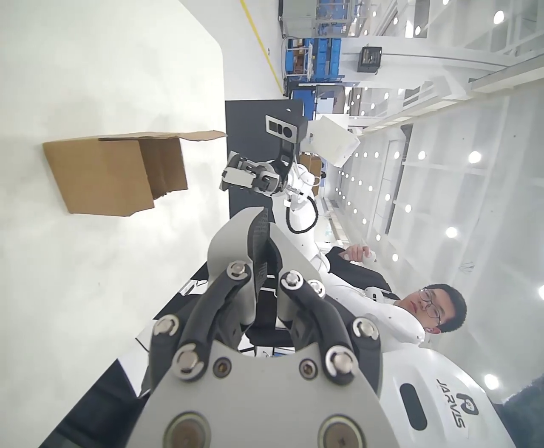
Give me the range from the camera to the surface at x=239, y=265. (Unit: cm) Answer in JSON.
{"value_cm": 9.2}
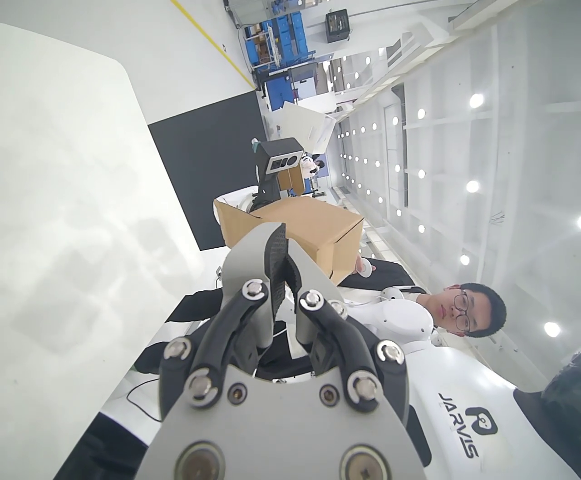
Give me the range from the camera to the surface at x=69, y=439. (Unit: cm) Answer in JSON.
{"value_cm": 26.5}
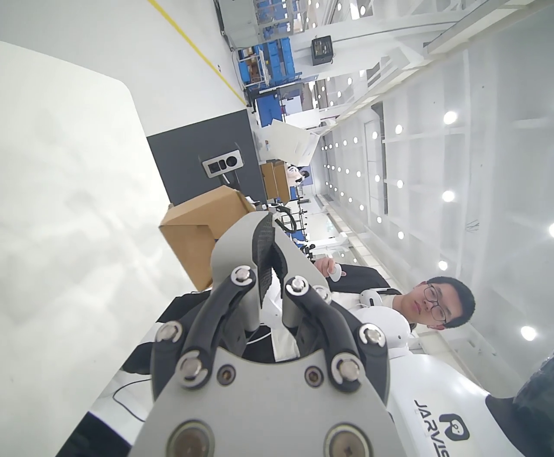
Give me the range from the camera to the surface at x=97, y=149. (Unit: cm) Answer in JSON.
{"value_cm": 42.4}
